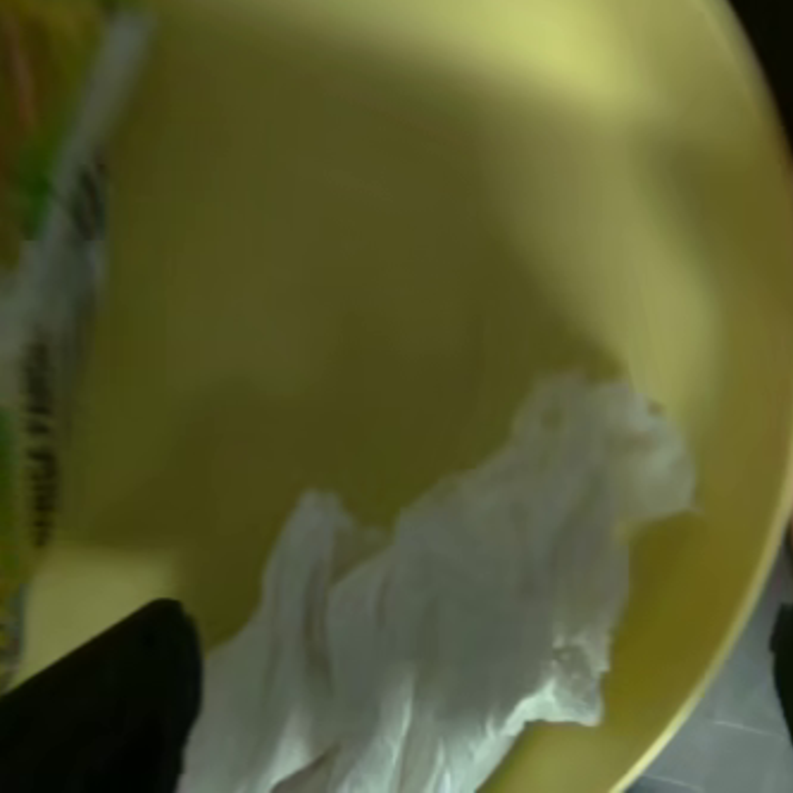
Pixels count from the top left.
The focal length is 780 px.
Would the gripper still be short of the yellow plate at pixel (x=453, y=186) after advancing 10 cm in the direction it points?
no
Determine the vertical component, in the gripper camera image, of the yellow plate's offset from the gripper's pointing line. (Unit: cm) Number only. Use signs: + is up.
+4.2
